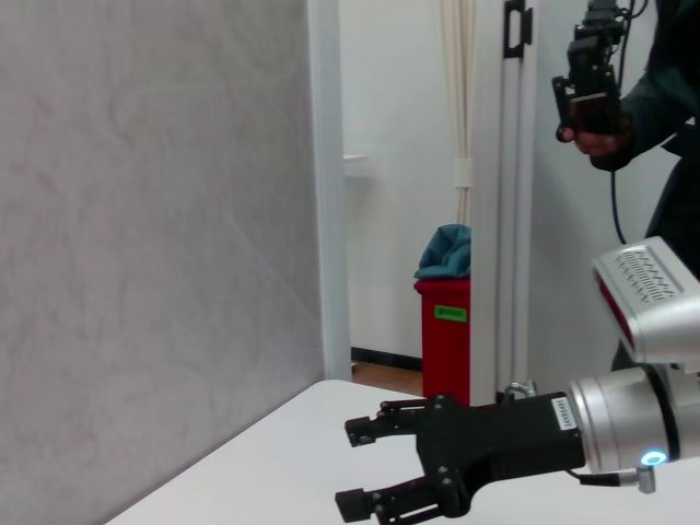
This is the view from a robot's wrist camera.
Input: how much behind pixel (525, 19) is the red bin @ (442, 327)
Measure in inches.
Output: 32.1 inches
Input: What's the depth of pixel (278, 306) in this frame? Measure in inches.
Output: 37.2 inches
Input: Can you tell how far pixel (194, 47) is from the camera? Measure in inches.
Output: 30.1 inches
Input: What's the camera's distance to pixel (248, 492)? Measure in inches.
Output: 28.7 inches
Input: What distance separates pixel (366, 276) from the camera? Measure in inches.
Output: 105.0 inches
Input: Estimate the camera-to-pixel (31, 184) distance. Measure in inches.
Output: 23.7 inches
